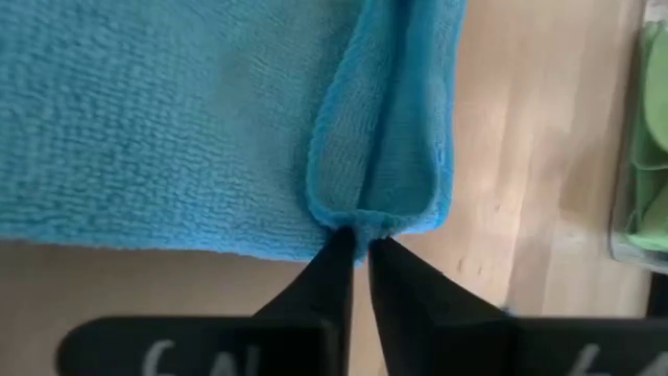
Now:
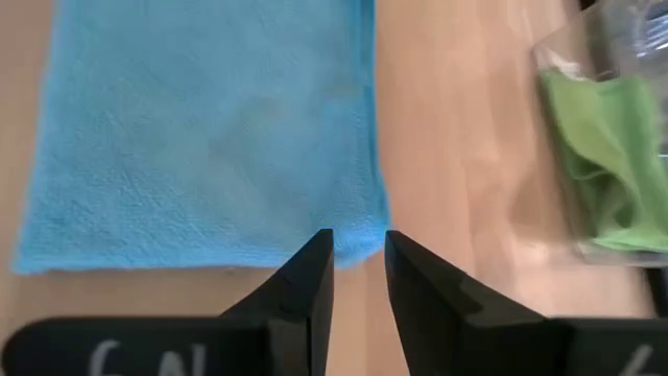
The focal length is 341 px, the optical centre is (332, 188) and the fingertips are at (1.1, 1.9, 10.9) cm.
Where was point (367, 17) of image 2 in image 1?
out of view
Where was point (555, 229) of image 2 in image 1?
[597, 219]
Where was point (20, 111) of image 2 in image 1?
out of view
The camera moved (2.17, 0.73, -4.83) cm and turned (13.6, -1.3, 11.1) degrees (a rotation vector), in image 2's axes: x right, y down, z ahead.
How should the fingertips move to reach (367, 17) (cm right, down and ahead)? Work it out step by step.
Same point in image 1: out of view, so can't triangulate
Estimated depth: about 21.8 cm
Right of the camera: about 2.3 cm
Down from the camera: about -11.1 cm
From the fingertips = (right, down, depth) - fingertips = (2.3, -11.1, 21.8) - (1.1, 1.9, 10.9) = (1.2, -13.0, 10.9) cm
If I closed now, would that point be between the fingertips? no
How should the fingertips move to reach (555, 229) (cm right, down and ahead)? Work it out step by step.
Same point in image 1: (597, 219)
Lens distortion: small
With the camera's turn undone = (597, 219) rotated by (-13.6, 1.3, -11.1) degrees = (628, 248)
Shift in x = 628 - 555 = 73 px
Pixels from centre = 628 - 332 = 296 px
Depth = (focal length * move right - pixels from centre * move ahead) / shift = (341 * 2.17 - 296 * (-4.83)) / 73 = (739.97 - (-1429.68)) / 73 = 2169.65 / 73 = 29.7 cm
Right of the camera: about 19.7 cm
Down from the camera: about 3.6 cm
From the fingertips = (right, down, depth) - fingertips = (19.7, 3.6, 29.7) - (1.1, 1.9, 10.9) = (18.6, 1.7, 18.8) cm
If I closed now, would that point be between the fingertips? no
